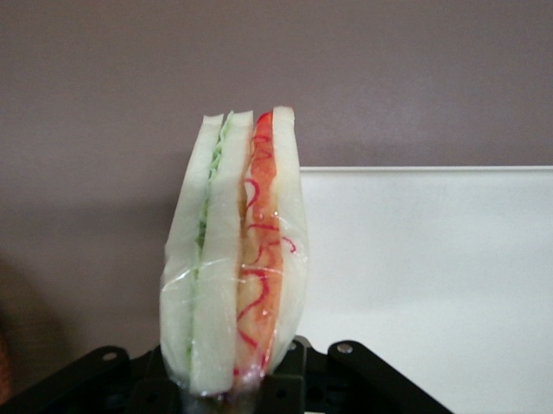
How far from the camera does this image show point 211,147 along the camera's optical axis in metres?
0.167

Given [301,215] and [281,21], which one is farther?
[281,21]

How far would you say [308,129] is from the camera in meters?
0.296

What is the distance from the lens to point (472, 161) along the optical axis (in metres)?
0.299

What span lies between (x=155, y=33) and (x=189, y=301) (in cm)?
26.2

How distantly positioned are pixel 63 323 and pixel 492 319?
406mm

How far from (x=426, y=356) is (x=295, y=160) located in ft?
0.870

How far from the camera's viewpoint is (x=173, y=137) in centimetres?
29.5

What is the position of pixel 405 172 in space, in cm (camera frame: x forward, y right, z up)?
(29.9, 11.3, 3.5)

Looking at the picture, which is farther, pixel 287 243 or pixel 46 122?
pixel 46 122

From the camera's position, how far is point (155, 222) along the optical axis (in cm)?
30.4

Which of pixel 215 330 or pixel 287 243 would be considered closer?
pixel 215 330

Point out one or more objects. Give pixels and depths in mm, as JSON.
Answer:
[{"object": "sandwich", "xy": [234, 260], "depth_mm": 121}, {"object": "tray", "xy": [432, 276], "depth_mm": 310}]

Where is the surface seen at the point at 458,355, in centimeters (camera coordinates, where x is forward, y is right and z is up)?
(32.0, 17.2, -13.9)

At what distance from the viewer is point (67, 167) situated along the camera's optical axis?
0.297 metres

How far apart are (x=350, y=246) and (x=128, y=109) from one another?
231mm

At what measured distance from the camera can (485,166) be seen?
0.983 feet

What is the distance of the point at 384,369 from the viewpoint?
0.337 feet
